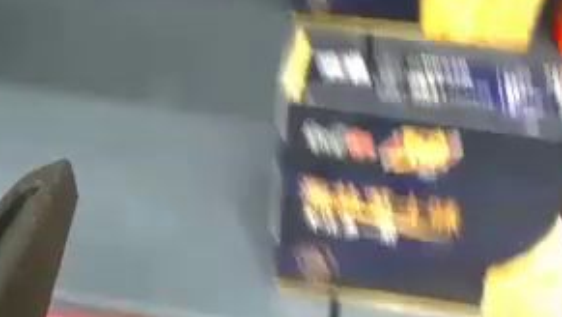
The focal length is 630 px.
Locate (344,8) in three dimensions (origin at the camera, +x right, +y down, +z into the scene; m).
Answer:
(0.043, -0.100, 0.432)

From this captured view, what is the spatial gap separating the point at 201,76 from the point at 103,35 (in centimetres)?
7.7

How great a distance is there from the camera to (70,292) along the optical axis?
26.9 centimetres

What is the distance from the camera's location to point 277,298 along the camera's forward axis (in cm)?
26.9

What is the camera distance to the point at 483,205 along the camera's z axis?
8.69 inches

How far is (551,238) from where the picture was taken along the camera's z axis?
0.739 ft

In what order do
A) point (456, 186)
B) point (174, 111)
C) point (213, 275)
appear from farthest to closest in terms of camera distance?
point (174, 111)
point (213, 275)
point (456, 186)

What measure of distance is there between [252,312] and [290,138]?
0.09 m

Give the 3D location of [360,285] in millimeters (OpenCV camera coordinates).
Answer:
(33, 53, 260)

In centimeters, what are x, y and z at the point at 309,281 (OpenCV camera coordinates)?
(1.2, 5.2, 26.4)

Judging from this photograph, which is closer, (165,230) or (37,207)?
(37,207)

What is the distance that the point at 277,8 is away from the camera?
1.448ft

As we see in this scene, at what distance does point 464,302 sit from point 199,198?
0.437 feet

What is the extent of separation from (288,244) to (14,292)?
165 millimetres

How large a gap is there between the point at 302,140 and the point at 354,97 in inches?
0.89

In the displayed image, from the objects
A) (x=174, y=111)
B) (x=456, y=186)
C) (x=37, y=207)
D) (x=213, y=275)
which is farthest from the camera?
(x=174, y=111)

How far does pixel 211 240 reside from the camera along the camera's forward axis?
291 mm

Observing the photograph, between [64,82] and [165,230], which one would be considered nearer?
[165,230]

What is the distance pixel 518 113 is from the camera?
0.21 meters

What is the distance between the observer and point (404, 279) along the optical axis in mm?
253

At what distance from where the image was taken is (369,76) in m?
0.22

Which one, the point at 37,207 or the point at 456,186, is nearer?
the point at 37,207

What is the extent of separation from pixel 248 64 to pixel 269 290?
167mm
